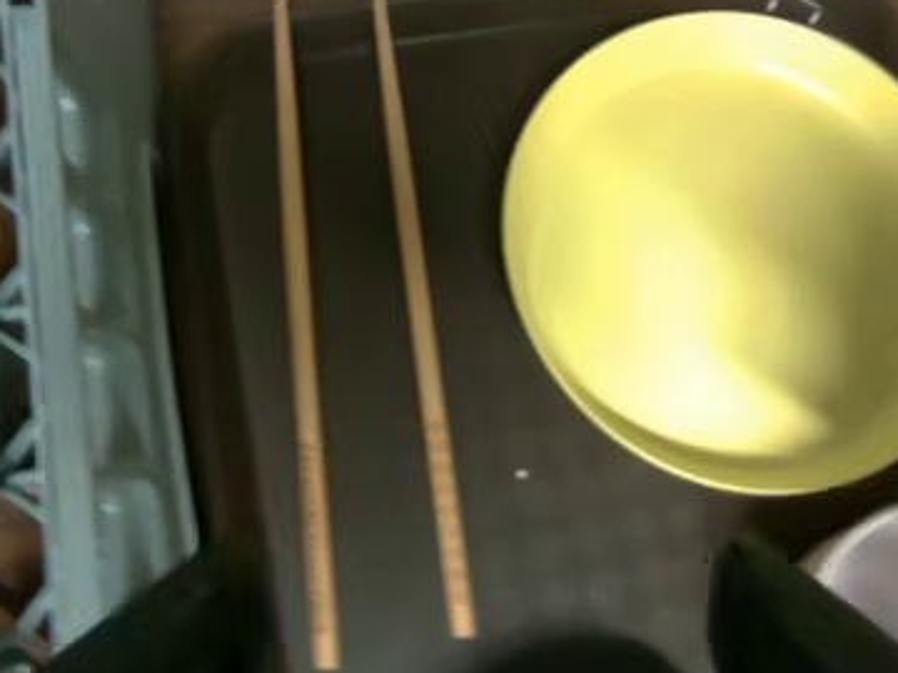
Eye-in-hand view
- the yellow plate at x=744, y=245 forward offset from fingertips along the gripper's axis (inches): 8.6
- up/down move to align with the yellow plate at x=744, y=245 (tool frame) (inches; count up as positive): -1.9
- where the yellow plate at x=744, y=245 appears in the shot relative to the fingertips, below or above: above
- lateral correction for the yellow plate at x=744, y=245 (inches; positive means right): +4.1
